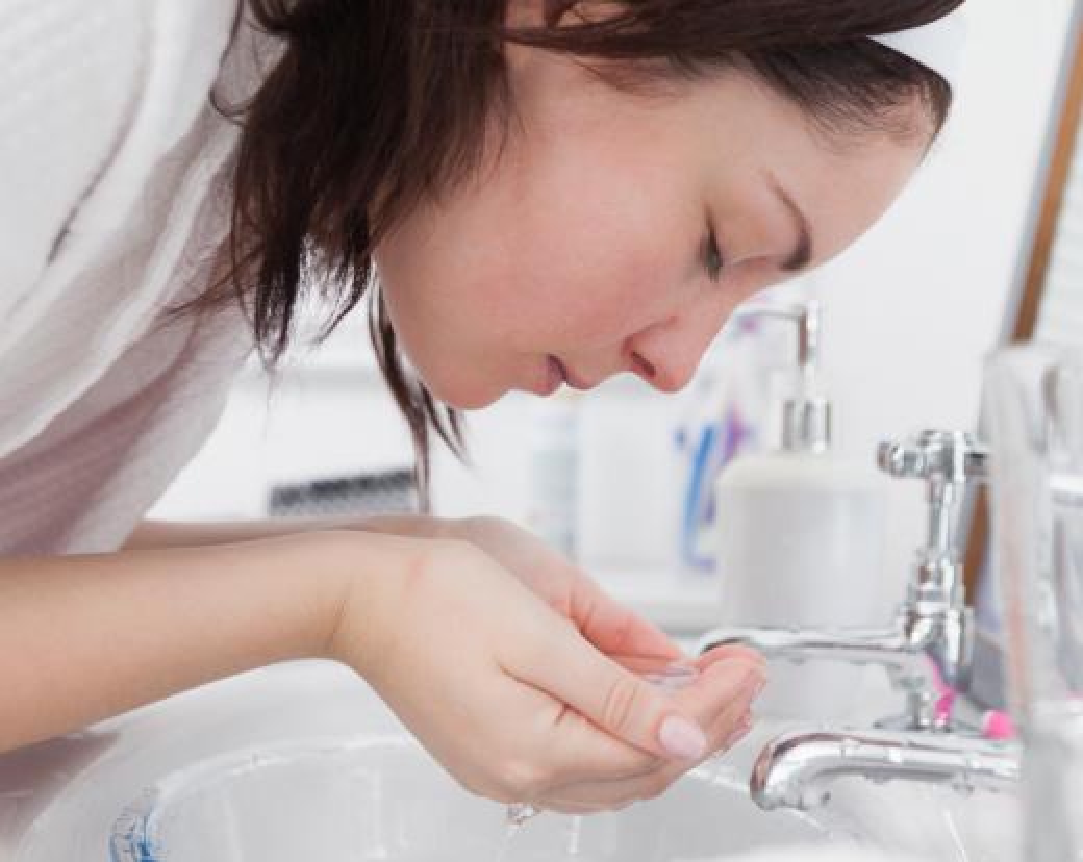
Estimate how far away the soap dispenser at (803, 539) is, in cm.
84.8
